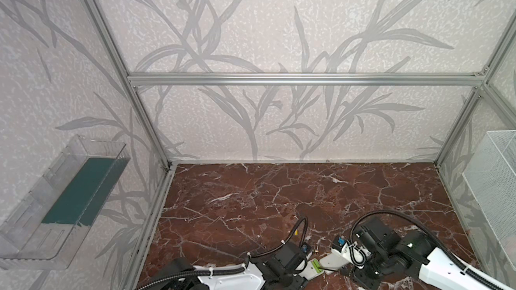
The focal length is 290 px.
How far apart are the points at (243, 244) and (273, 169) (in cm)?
36.9
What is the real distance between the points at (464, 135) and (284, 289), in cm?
91.3
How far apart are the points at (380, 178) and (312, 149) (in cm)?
31.3
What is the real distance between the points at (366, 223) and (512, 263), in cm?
44.0
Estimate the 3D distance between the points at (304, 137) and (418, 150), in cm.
51.2
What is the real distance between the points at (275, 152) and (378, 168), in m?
0.450
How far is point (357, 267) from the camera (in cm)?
69.4
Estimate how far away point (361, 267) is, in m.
0.697
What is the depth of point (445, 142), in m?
1.202
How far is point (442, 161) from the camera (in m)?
1.260
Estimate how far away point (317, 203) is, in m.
1.112
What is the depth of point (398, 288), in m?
0.896
